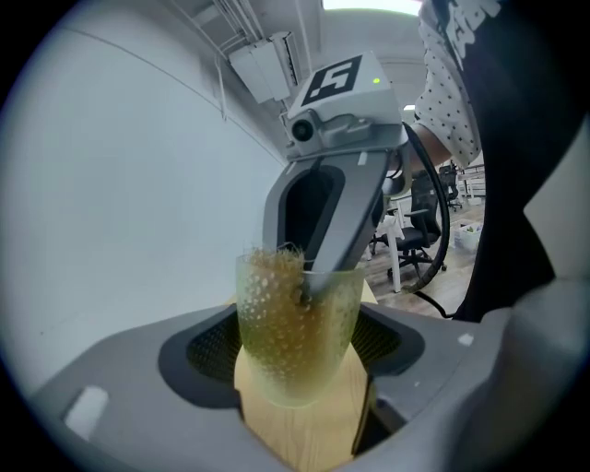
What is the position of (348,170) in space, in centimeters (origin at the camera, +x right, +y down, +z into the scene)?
(3.4, -4.1, 7.9)

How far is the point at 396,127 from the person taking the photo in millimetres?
66

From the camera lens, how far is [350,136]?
0.266 feet

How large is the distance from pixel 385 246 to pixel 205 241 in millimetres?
2511

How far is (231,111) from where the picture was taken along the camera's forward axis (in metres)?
1.090

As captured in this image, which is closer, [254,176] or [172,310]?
[172,310]

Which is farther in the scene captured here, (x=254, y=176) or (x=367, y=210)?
(x=254, y=176)

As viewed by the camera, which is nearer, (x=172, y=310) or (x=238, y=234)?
(x=172, y=310)

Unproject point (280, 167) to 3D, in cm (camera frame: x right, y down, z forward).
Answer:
(-25.7, -130.1, 251.6)

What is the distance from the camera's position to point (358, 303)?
0.091 m

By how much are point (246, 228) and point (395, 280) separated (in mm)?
1342

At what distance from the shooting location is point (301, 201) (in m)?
0.117

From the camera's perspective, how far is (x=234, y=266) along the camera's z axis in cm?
71.8

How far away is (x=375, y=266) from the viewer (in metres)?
1.665

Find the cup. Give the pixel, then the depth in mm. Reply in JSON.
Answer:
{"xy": [295, 324], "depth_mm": 77}

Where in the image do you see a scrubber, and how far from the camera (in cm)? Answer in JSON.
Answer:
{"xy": [269, 270], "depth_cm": 8.0}

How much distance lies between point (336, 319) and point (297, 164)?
4.94 inches

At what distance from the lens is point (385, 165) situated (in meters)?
0.067
